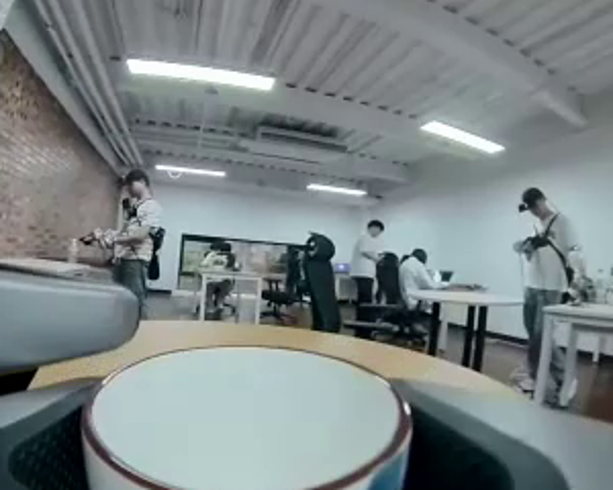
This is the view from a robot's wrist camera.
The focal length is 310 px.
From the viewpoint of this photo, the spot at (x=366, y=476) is 0.08 metres away.
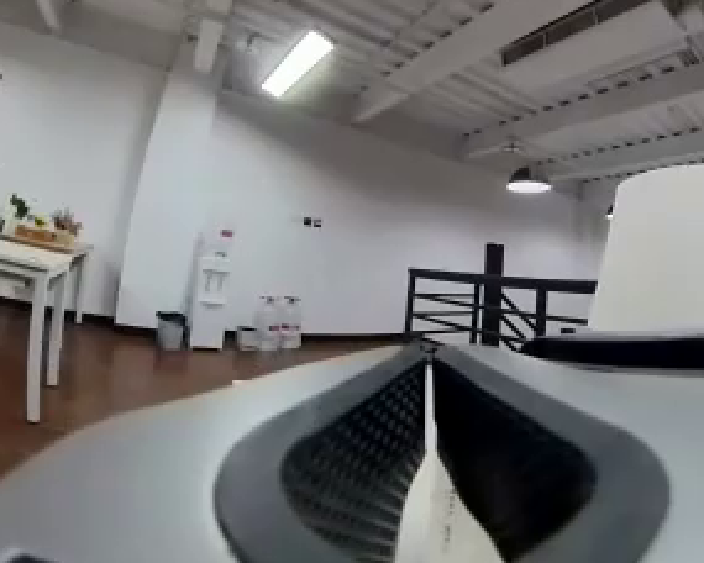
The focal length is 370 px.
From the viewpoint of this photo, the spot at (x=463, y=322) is 4.50 metres away.
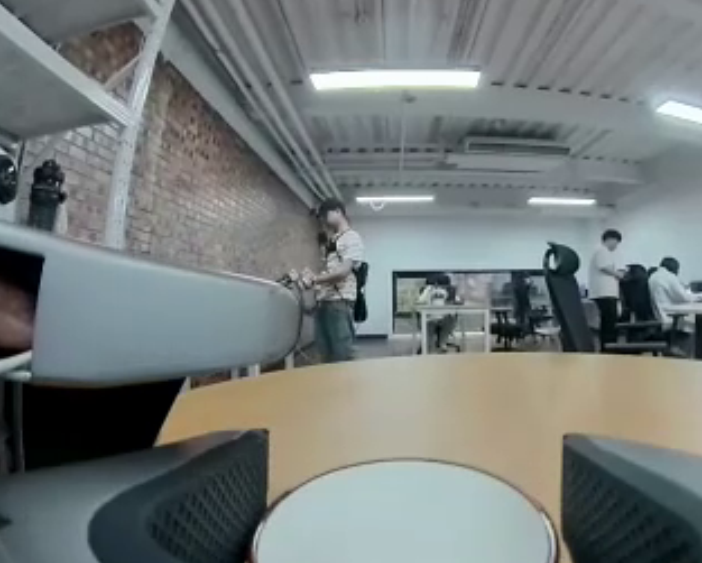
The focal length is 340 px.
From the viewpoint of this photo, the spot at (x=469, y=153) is 3.70 metres away.
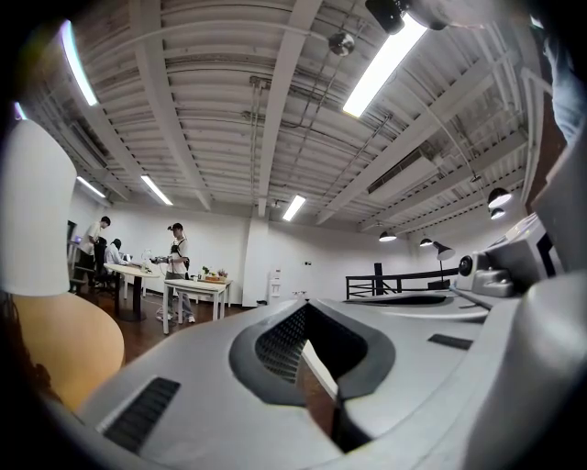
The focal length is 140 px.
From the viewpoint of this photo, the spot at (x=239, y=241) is 3.78 metres away.
